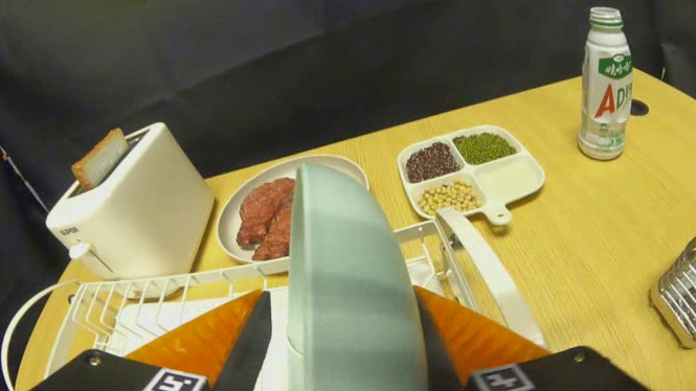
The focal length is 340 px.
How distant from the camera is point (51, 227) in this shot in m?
0.259

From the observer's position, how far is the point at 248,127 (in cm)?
62.6

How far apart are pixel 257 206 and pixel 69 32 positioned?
558 mm

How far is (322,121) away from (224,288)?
0.422m

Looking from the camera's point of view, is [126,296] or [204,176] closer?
[126,296]

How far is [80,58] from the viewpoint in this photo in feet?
1.510

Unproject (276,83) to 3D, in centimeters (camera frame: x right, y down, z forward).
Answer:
(-13.0, -23.3, 58.2)

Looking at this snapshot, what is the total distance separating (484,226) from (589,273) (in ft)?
0.416

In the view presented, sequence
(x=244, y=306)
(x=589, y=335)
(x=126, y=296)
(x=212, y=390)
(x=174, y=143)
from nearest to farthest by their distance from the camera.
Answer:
(x=212, y=390)
(x=244, y=306)
(x=589, y=335)
(x=126, y=296)
(x=174, y=143)

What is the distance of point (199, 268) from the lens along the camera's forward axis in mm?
387

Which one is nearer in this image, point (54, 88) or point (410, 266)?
point (410, 266)

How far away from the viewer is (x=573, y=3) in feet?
1.714

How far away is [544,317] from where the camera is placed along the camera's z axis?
8.99 inches

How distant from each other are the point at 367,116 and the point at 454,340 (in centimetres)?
60.2

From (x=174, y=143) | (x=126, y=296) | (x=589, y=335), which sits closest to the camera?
(x=589, y=335)

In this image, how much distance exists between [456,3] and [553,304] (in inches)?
23.57

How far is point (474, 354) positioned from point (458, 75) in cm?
65.5

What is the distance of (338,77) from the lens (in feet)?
1.952

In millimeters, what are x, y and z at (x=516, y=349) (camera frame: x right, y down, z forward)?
(52, 57, 87)

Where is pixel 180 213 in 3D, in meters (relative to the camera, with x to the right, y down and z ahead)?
(-0.206, 0.030, 0.389)

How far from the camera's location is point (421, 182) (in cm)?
39.0

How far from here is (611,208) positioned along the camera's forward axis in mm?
284

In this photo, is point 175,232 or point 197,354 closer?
point 197,354
